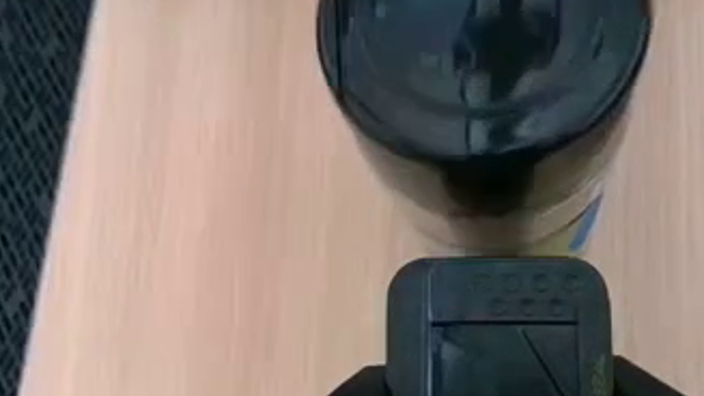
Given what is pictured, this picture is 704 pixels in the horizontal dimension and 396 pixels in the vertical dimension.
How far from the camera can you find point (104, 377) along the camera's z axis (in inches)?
8.02

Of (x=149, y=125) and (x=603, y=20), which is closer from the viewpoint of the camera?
(x=603, y=20)

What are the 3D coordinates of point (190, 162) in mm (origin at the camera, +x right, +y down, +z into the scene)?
(-48, -10, 221)

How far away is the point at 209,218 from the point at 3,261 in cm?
48.2

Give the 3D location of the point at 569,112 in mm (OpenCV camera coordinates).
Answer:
(27, -11, 86)

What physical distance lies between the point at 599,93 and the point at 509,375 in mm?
38

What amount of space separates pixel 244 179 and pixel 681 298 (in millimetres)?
129

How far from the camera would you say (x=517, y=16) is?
0.09 m

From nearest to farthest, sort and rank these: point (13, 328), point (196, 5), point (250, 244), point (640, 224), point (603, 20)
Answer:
point (603, 20), point (640, 224), point (250, 244), point (196, 5), point (13, 328)

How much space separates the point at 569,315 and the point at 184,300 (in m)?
0.14

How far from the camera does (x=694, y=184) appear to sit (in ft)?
0.61

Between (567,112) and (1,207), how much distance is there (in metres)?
0.64

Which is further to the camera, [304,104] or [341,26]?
[304,104]

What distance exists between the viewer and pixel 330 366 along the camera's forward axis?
0.631 feet

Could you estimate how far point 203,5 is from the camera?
0.781 ft

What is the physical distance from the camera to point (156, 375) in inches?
7.91

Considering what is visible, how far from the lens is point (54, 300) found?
0.705ft

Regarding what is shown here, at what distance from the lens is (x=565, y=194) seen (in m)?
0.10

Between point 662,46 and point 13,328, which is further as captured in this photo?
point 13,328

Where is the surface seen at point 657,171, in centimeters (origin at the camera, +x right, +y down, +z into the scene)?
(8.5, -0.8, 18.8)

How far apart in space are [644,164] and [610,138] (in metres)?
0.10

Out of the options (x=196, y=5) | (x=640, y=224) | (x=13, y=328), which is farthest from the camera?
(x=13, y=328)

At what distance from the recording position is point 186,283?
0.21m
